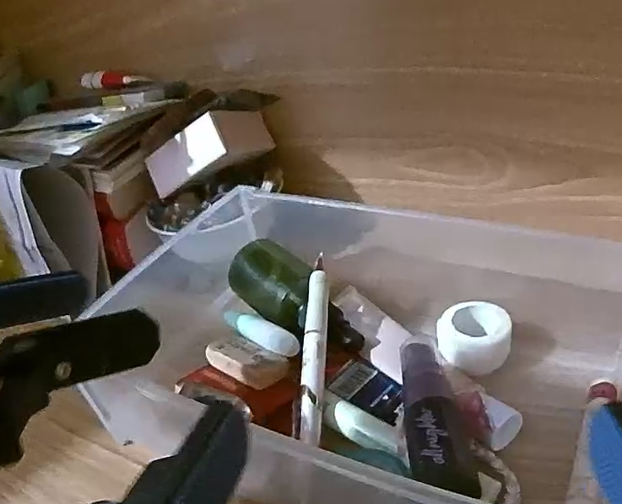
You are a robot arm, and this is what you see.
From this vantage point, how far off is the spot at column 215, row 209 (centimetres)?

Looks like 32.3 centimetres.

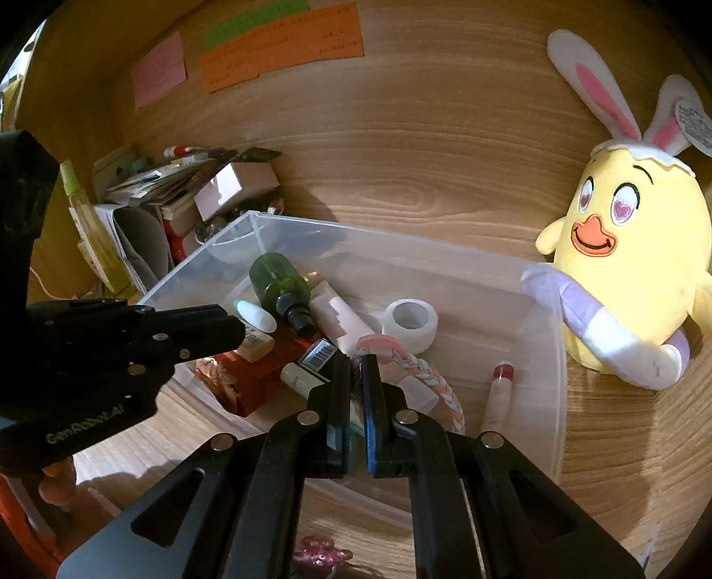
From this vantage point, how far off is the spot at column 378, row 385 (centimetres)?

Looks like 9.6 centimetres.

